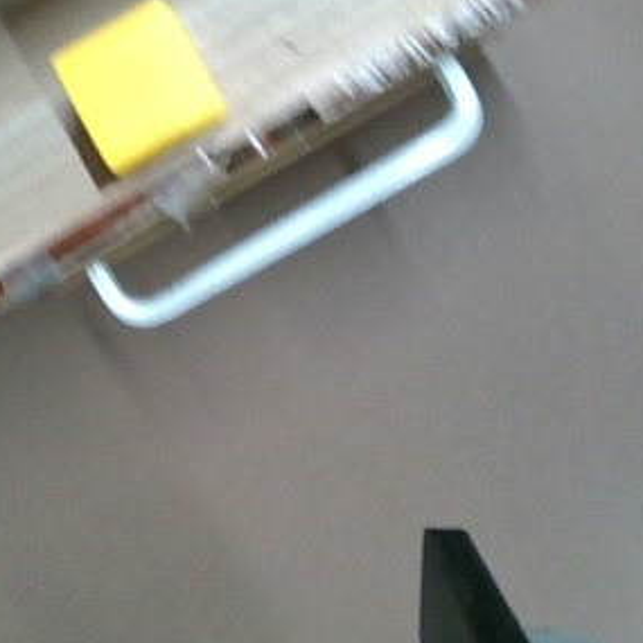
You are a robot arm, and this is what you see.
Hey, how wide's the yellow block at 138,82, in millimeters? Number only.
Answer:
51
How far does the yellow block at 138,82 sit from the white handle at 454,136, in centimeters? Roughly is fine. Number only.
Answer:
12
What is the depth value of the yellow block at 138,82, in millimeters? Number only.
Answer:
327
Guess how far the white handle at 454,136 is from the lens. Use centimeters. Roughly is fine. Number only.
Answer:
34
